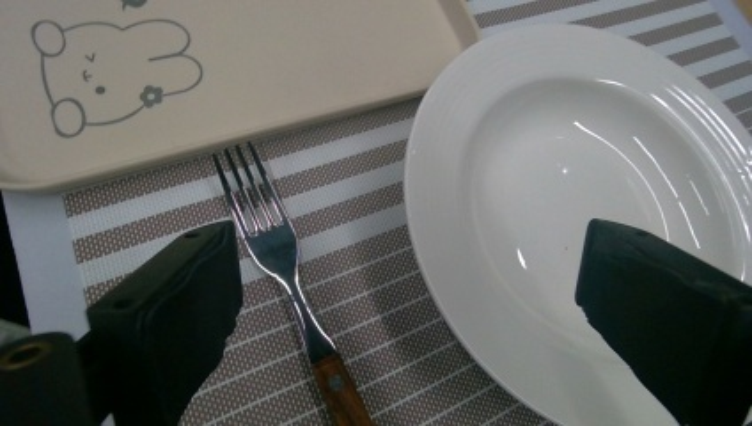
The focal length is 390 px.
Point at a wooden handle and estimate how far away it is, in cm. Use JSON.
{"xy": [343, 407], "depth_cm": 16.5}
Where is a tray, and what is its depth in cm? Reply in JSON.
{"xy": [149, 82], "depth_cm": 19.7}
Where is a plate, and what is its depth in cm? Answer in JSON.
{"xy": [570, 130], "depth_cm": 22.6}
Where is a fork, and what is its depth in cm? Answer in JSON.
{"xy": [254, 203], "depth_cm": 18.9}
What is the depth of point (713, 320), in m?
0.063
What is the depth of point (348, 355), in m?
0.178
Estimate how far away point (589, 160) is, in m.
0.224
